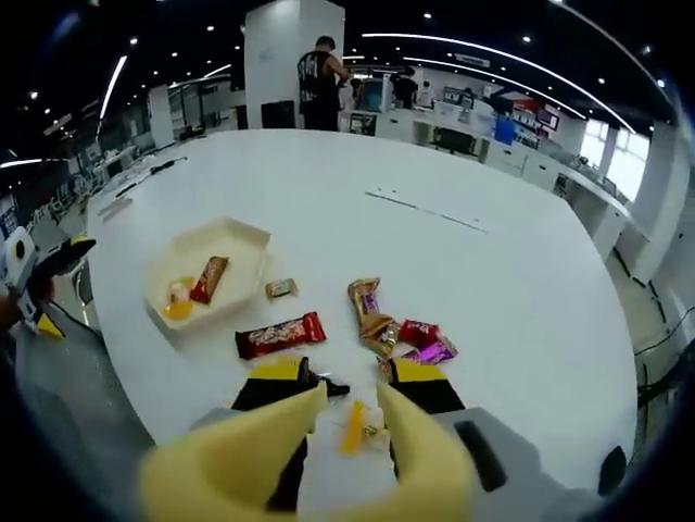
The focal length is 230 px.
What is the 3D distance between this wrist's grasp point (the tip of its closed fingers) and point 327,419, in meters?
0.103

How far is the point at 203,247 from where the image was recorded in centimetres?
33.9

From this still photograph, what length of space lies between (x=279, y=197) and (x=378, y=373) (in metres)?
0.410

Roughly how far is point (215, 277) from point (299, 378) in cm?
25.3

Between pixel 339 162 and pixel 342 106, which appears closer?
pixel 339 162

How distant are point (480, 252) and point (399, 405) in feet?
1.198

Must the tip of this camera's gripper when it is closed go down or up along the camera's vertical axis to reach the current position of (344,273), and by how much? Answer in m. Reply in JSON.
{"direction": "up", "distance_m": 0.042}

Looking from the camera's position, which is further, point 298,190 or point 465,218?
point 298,190

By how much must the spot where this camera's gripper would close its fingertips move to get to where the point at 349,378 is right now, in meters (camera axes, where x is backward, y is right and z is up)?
(-0.079, -0.006, -0.058)

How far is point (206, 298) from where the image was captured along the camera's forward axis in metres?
0.253

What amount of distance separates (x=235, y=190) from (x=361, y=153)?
442 millimetres

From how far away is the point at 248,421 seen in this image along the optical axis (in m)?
0.052

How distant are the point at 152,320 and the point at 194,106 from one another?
261.33 inches

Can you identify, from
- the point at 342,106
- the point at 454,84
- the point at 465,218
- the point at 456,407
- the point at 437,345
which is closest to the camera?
the point at 456,407

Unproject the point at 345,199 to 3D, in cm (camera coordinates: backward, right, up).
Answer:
(-46.9, 0.5, 13.3)

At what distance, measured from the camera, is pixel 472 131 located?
66.72 inches

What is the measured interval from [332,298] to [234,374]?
5.84 inches

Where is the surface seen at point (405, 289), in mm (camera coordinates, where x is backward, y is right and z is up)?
(-293, 82, -35)

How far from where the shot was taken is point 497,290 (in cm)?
28.9

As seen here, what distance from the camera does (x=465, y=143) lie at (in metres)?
2.435

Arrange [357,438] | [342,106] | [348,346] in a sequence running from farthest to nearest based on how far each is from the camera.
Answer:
[342,106], [348,346], [357,438]

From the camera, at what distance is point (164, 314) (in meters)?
0.213

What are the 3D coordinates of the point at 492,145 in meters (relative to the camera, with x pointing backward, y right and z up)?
(-1.577, 1.369, 1.084)

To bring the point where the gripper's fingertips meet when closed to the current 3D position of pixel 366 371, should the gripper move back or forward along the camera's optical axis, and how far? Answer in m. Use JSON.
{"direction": "forward", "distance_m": 0.085}

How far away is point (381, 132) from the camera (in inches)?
81.14

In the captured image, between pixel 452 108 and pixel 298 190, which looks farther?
pixel 452 108

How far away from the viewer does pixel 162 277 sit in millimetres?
277
